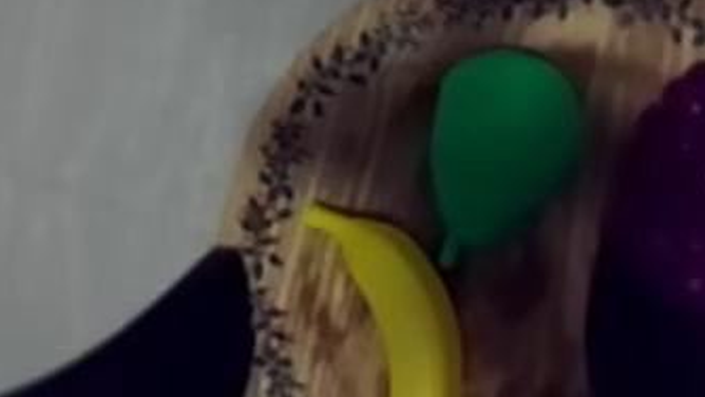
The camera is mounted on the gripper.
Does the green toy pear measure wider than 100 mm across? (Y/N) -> N.
